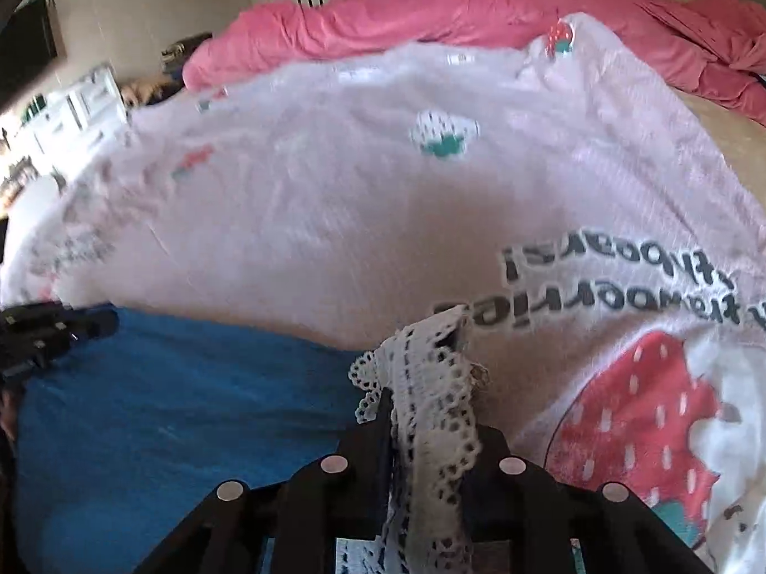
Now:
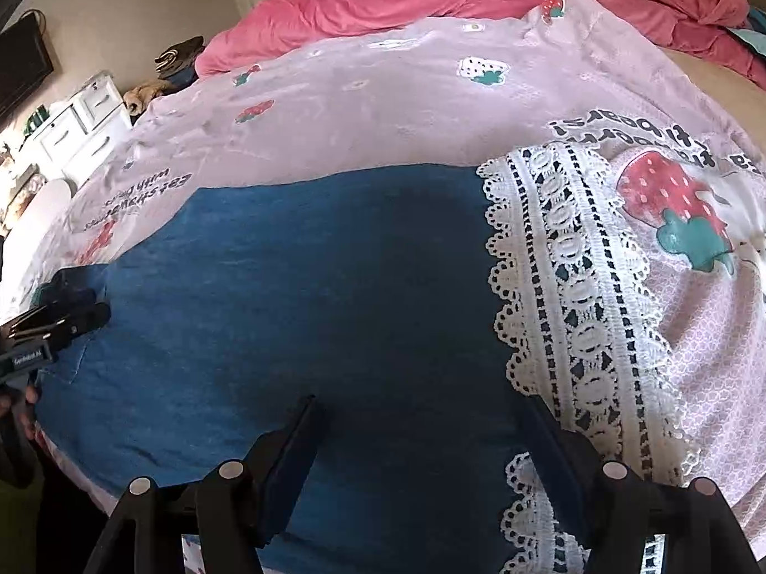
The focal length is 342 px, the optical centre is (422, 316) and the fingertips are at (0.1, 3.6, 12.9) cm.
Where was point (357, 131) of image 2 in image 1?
[254, 231]
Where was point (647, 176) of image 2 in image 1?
[620, 402]
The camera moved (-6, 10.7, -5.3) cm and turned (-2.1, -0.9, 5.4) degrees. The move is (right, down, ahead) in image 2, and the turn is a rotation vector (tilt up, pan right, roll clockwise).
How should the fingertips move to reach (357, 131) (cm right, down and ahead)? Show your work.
Same point in image 1: (254, 231)
Lens distortion: too large to triangulate
Depth ≈ 26.1 cm
Right of the camera ≈ -5.6 cm
Down from the camera ≈ -16.0 cm
From the fingertips = (right, down, depth) − fingertips = (-5.6, -16.0, 26.1) − (0.1, 3.6, 12.9) = (-5.7, -19.6, 13.2) cm
Between the fingers? no
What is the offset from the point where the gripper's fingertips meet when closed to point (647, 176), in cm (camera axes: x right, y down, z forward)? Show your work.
Same point in image 1: (620, 402)
Lens distortion: too large to triangulate
Depth ≈ 16.0 cm
Right of the camera ≈ 13.6 cm
Down from the camera ≈ -8.4 cm
From the fingertips = (right, down, depth) − fingertips = (13.6, -8.4, 16.0) − (0.1, 3.6, 12.9) = (13.5, -12.0, 3.1) cm
Between the fingers? no
